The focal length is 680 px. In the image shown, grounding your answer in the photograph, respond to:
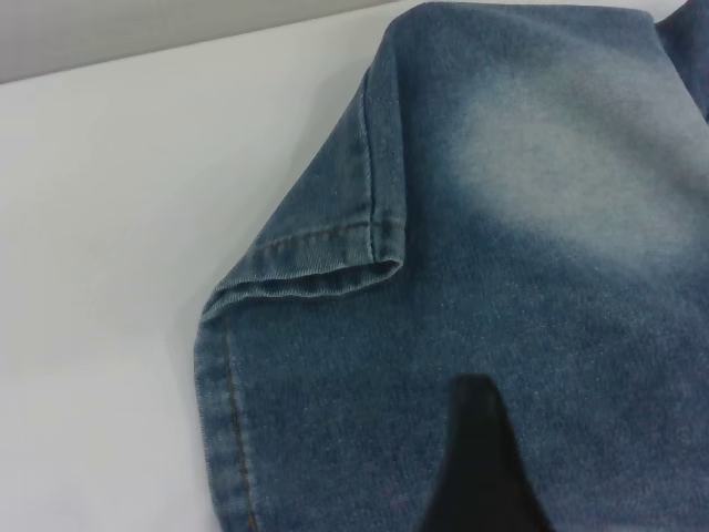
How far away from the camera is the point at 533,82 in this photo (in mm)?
278

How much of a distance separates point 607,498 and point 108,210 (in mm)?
235

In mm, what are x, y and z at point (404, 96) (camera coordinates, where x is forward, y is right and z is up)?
(281, 18, 73)

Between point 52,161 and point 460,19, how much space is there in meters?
0.19

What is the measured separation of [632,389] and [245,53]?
231mm

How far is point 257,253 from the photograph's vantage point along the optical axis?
285mm

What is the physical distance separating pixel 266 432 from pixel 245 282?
0.06 m

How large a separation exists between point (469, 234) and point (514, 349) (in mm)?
47

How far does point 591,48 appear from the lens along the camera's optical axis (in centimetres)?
28.3

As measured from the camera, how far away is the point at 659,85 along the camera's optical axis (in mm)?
281

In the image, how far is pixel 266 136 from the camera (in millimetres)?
318

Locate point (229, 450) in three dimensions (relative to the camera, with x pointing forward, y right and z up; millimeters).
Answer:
(273, -53, -71)

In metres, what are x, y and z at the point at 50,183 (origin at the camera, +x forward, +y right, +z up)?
(0.309, -0.140, 0.041)

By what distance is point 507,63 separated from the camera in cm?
27.9

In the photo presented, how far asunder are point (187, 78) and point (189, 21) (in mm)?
37

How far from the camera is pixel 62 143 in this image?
315 mm

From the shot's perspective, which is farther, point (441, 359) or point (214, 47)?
point (214, 47)

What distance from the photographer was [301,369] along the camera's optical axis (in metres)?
0.27

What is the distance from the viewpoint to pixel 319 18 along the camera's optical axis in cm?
34.6
